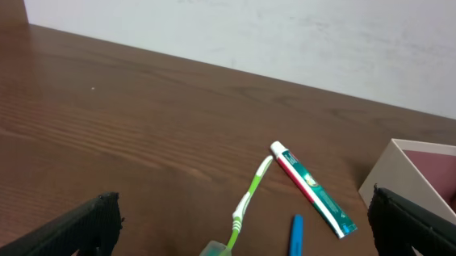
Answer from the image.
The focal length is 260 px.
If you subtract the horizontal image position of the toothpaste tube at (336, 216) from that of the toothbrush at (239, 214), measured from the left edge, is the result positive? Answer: no
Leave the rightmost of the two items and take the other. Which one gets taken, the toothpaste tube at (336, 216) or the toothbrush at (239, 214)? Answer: the toothbrush
